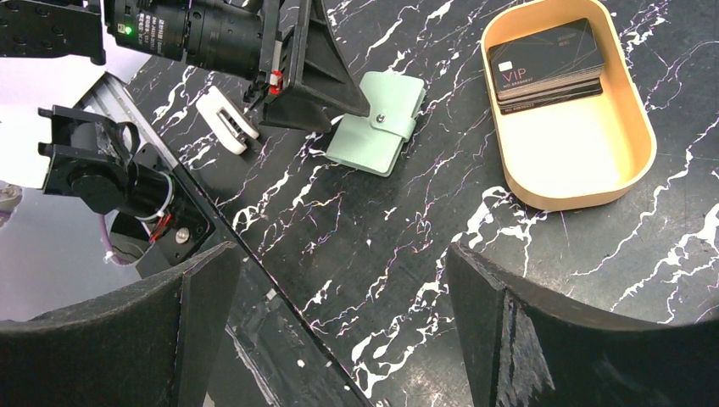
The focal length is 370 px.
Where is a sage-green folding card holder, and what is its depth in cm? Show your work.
Pixel: (370, 139)
Edges: (356, 168), (401, 75)
Span in the image = √((401 − 356)² + (168 − 75)²) = 103 px
Real span ≈ 10.7 cm
Depth = focal length × real span ÷ span in the image = 370 × 10.7 ÷ 103 = 38.4 cm
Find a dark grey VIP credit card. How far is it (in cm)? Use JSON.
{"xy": [558, 52], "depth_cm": 32.4}
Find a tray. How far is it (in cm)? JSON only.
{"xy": [577, 144], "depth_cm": 31.4}
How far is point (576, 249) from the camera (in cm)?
29.2
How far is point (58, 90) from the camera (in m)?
0.59
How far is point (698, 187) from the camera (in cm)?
27.6
